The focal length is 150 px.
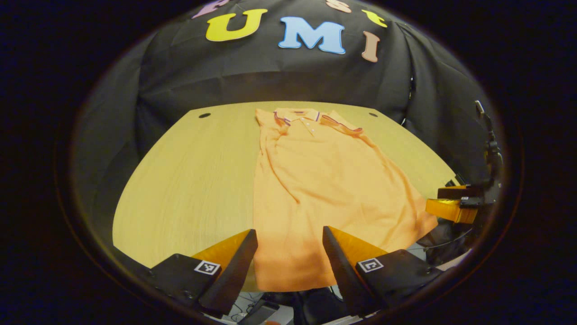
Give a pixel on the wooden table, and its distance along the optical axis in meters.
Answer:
[189, 171], 0.276 meters

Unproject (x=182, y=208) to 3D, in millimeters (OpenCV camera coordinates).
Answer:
(-198, 88, 203)

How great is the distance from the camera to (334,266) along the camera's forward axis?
8.6cm

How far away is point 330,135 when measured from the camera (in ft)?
1.37

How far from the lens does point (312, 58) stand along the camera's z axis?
543 mm

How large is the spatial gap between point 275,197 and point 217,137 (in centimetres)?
29.6

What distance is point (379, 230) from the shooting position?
0.618ft

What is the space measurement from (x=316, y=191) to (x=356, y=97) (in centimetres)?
81.2

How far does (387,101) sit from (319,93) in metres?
0.51

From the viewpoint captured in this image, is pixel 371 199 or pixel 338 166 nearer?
pixel 371 199

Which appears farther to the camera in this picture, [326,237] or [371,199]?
[371,199]

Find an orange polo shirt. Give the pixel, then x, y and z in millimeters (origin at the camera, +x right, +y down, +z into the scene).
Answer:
[315,180], at (51, 31, 269)

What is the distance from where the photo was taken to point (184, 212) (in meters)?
0.20

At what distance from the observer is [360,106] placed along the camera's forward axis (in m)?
0.78

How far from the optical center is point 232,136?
1.316ft

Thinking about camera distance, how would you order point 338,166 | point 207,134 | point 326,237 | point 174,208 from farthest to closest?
point 207,134 → point 338,166 → point 174,208 → point 326,237

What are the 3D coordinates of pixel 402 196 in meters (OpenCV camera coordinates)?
(0.248, 0.074, 0.236)

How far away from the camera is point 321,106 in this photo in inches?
26.62

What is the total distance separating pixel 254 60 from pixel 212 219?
0.78 metres
